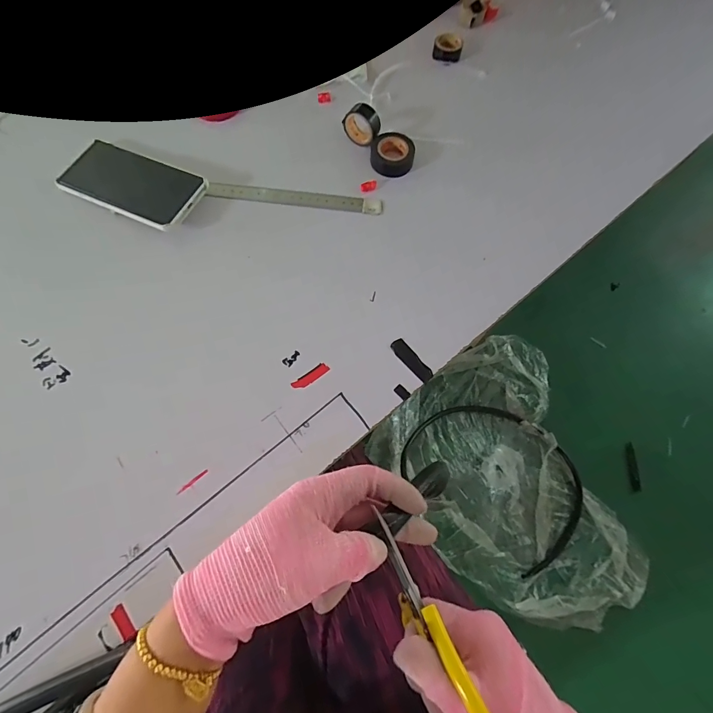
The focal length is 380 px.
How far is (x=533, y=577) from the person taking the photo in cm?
91.9

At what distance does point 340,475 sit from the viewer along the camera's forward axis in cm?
24.9

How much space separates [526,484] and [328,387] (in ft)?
2.76

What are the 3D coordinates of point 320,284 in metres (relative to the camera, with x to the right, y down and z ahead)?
(-0.039, -0.077, 0.406)

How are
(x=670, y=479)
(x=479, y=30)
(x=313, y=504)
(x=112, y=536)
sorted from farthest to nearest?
(x=670, y=479), (x=479, y=30), (x=112, y=536), (x=313, y=504)

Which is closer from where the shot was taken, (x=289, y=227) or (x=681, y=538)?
(x=289, y=227)

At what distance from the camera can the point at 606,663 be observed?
4.916 ft

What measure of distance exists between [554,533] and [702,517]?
71.7 cm

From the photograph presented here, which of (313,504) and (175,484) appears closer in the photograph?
(313,504)

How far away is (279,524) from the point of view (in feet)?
0.72

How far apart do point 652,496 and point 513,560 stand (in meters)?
0.79

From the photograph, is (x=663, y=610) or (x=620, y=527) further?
(x=663, y=610)

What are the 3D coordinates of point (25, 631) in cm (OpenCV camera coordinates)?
(-25.1, 20.9, 28.8)

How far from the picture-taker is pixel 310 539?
0.21m

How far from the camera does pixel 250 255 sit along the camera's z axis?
0.41 metres

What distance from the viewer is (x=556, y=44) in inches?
21.61

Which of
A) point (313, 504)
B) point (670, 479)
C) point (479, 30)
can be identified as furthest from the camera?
point (670, 479)

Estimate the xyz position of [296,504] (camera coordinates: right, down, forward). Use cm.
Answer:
(-3.6, 8.9, 22.9)

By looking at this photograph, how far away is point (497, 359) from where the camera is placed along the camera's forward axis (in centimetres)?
109.1

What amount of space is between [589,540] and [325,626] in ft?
2.84

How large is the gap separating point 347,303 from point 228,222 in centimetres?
16.6

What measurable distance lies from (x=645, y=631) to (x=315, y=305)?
1.87 m

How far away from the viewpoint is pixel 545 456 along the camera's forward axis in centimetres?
101.1
